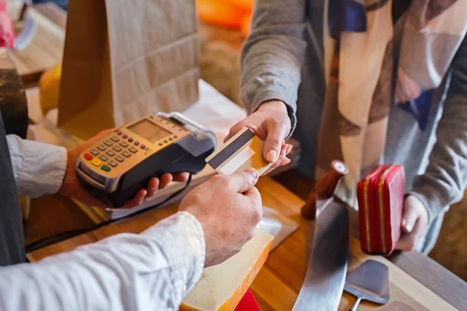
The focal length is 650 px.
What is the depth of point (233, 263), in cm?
77.8
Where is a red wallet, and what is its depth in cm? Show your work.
Pixel: (380, 208)
Edge pixels: (376, 253), (386, 165)
Size in pixels = √((386 - 376)² + (253 - 165)²) = 89 px
Actual size ≈ 11.4 cm
Distance from the camera = focal length × actual size / size in pixels = 650 × 11.4 / 89 = 83.3 cm
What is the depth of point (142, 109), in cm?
103.9
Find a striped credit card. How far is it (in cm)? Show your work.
Pixel: (240, 155)
Edge pixels: (207, 162), (262, 148)
Size in pixels = √((262 - 207)² + (162 - 148)²) = 57 px
Actual size ≈ 6.8 cm
Distance from the camera = focal length × actual size / size in pixels = 650 × 6.8 / 57 = 77.5 cm
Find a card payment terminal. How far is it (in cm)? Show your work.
Pixel: (142, 156)
Edge pixels: (79, 179), (211, 131)
Size in pixels = √((211 - 79)² + (179 - 131)²) = 140 px
Actual size ≈ 18.2 cm
Distance from the camera = focal length × actual size / size in pixels = 650 × 18.2 / 140 = 84.5 cm
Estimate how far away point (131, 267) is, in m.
0.622
